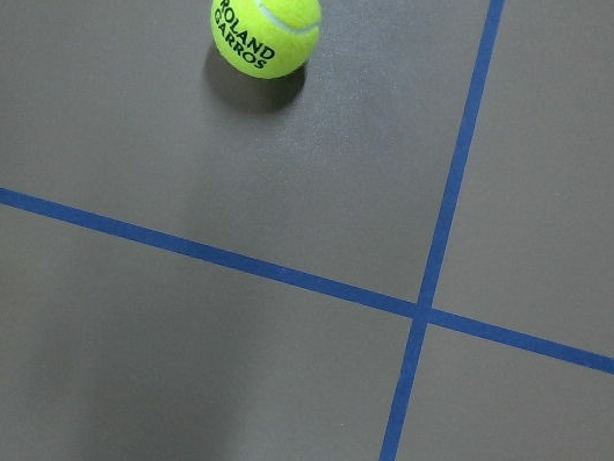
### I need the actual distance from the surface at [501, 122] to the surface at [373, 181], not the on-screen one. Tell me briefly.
Close to 0.102m.

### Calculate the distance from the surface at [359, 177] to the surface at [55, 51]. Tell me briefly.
Around 0.221m.

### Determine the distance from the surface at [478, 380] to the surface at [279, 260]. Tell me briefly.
It comes to 0.153m.

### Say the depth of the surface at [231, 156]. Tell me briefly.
Somewhere near 0.358m.

